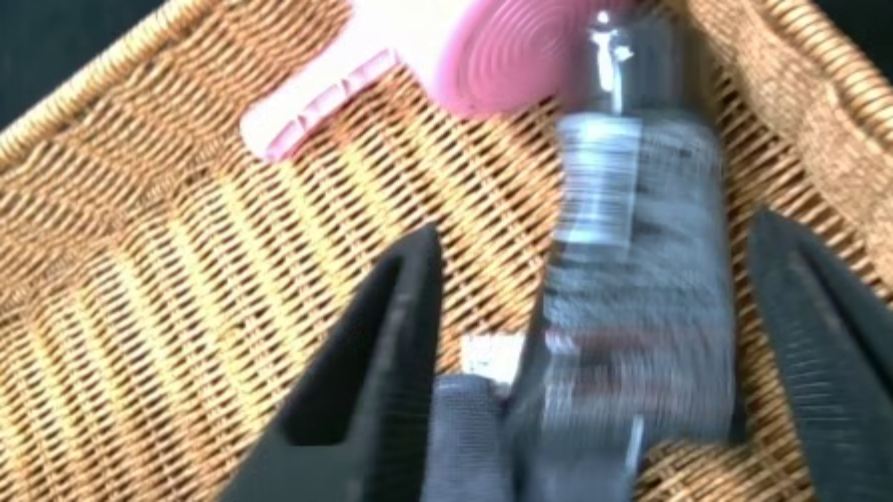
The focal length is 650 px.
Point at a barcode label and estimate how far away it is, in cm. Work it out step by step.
Position in the image: (598, 135)
Endpoints: (594, 245), (601, 115)
Size in the image = sqrt((601 - 594)^2 + (245 - 115)^2) = 130 px
True size ≈ 4.0 cm
Distance = focal length * true size / size in the image = 650 * 4.0 / 130 = 20.0 cm
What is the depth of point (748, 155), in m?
0.217
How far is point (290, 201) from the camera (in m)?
0.264
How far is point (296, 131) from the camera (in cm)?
25.2
